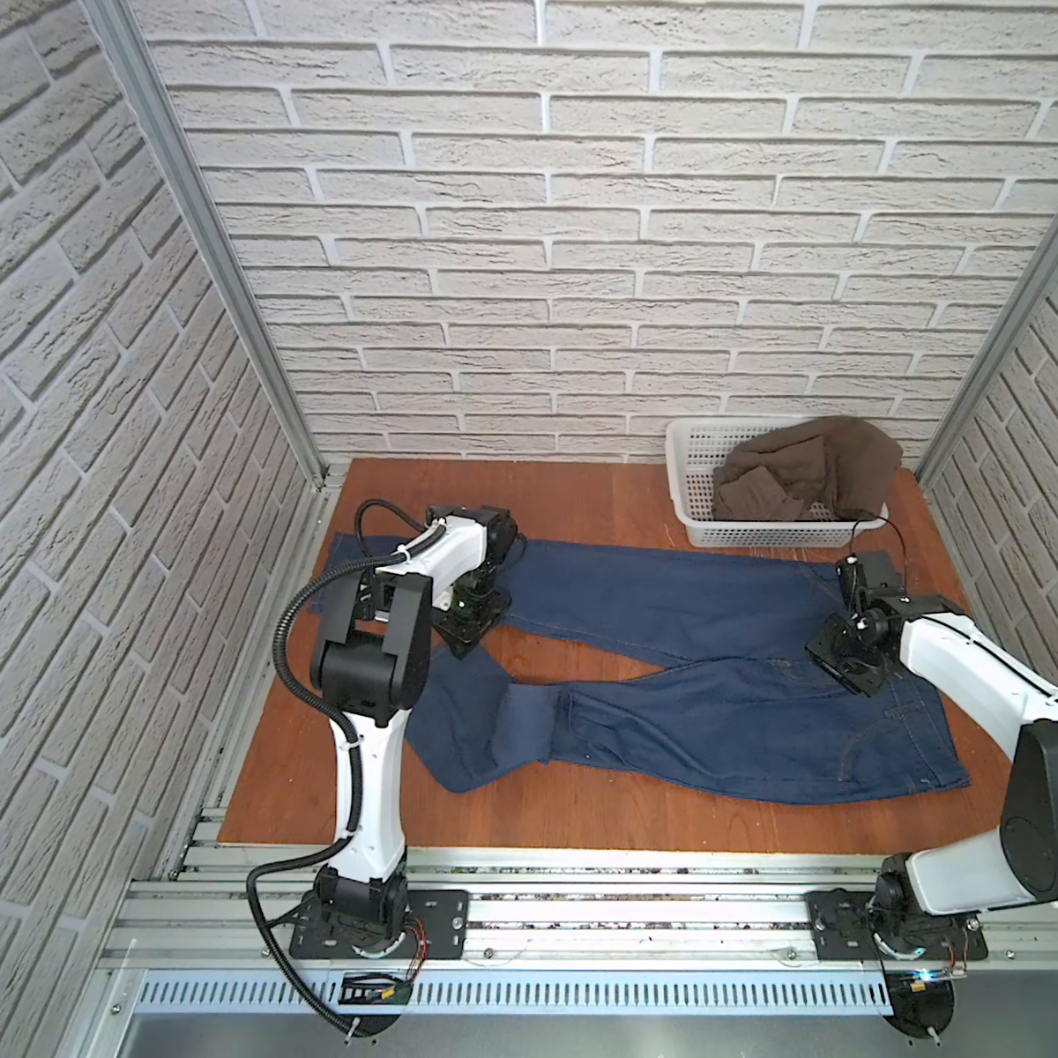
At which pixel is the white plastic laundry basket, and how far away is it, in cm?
(696, 448), 123.1 cm
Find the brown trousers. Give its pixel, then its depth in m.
(824, 467), 1.130 m
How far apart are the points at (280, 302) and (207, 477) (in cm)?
30.5
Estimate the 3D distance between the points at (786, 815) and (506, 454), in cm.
79.3
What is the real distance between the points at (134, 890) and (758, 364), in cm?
116.7
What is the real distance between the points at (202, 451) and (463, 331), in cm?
43.1
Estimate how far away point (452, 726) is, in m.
0.909
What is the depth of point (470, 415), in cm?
119.6
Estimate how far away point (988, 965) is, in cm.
73.9
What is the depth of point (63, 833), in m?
0.670
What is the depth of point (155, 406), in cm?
80.9
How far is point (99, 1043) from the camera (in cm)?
67.9
